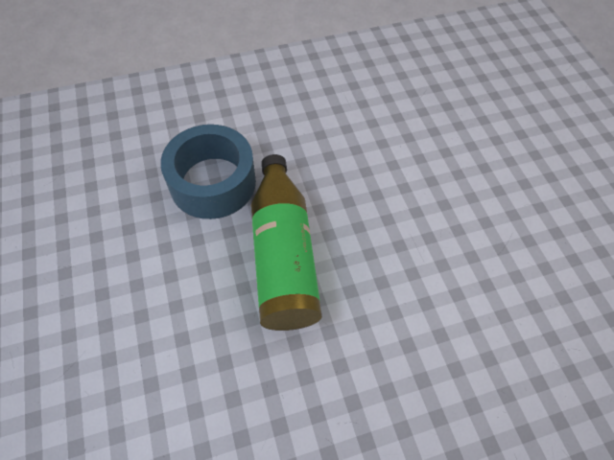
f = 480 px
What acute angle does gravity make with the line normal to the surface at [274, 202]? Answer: 8 deg.
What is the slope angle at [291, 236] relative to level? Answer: 16 deg.
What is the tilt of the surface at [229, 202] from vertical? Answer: 0 deg.
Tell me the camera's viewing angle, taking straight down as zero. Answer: 30 deg.
